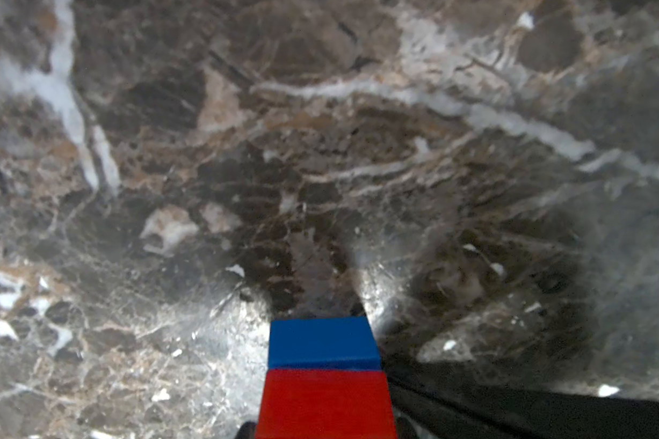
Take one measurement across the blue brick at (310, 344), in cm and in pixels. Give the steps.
True size ≈ 3.1 cm
Edge pixels: (269, 344), (376, 344)
Size in pixels = 376 − 269 = 107 px
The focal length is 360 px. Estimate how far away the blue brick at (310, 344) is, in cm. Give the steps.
Depth = focal length × true size ÷ size in pixels = 360 × 3.1 ÷ 107 = 10.4 cm
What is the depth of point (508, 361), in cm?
12.7
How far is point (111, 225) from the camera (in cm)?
10.4
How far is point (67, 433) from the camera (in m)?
0.130
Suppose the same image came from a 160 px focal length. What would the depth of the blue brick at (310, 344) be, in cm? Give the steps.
Depth = focal length × true size ÷ size in pixels = 160 × 3.1 ÷ 107 = 4.6 cm
